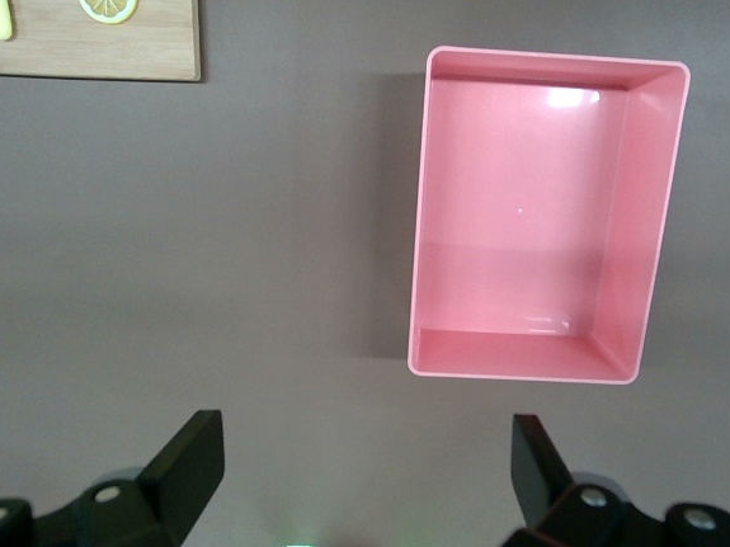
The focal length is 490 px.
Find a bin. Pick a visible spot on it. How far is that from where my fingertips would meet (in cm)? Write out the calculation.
Where the fingertips would meet: pixel (372, 423), depth ≈ 16.4 cm
Bin: pixel (533, 218), depth ≈ 57.2 cm
Ahead = object depth - fingertip depth = 57.2 - 16.4 = 40.8 cm
Right of the fingertips ≈ 16.1 cm
Down from the fingertips ≈ -8.9 cm
Distance = √(ahead² + right² + down²) = √(40.8² + 16.1² + (-8.9)²) = 44.8 cm
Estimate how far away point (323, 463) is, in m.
0.642
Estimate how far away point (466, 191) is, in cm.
56.4
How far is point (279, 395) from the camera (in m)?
0.620
